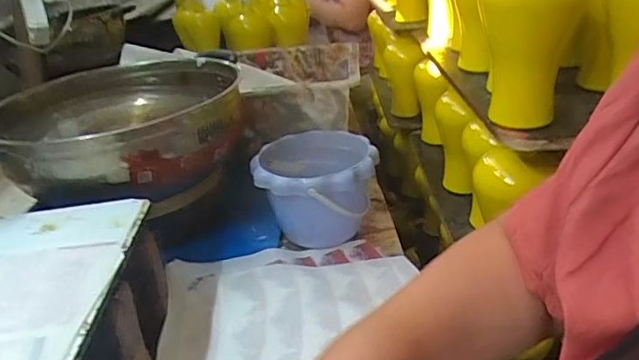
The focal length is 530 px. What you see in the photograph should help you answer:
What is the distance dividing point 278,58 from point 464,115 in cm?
64.3

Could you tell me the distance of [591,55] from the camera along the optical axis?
65.6cm

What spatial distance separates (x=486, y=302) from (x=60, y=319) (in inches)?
12.47

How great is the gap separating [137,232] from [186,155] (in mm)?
151

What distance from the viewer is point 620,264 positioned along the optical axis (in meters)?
0.274

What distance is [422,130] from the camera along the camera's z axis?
1.261 m

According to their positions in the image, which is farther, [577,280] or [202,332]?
[202,332]

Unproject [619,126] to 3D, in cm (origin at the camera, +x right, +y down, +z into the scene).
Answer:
(14.8, -2.7, 26.3)

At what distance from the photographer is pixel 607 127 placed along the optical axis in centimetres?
26.6

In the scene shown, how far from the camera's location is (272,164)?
2.327 ft

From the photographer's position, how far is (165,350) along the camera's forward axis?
545mm

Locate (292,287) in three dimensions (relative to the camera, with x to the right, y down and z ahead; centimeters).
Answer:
(-3.1, 12.6, 62.4)

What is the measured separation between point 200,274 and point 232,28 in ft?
6.173

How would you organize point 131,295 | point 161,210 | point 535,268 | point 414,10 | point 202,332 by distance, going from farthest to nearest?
point 414,10
point 161,210
point 202,332
point 131,295
point 535,268

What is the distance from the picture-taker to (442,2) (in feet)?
3.354

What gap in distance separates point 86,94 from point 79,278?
0.509m

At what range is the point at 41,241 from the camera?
0.522 metres

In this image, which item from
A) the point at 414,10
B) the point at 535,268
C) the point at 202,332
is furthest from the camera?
the point at 414,10

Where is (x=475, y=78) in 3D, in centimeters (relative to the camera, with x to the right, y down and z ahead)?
(22.3, -14.6, 76.0)

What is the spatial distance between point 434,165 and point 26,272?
0.815m

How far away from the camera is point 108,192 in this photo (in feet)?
2.094

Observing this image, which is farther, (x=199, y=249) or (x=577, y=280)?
(x=199, y=249)

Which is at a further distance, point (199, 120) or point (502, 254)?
point (199, 120)
